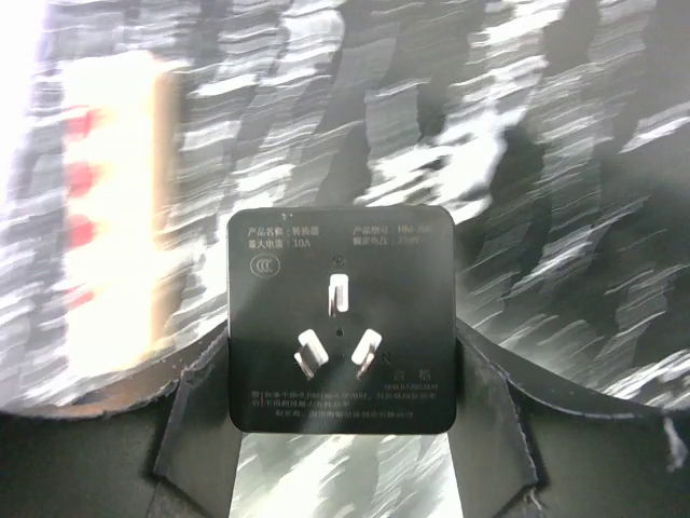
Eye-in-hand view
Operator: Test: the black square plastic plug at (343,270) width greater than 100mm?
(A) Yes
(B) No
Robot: (B) No
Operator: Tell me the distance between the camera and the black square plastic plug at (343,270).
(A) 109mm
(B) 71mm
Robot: (A) 109mm
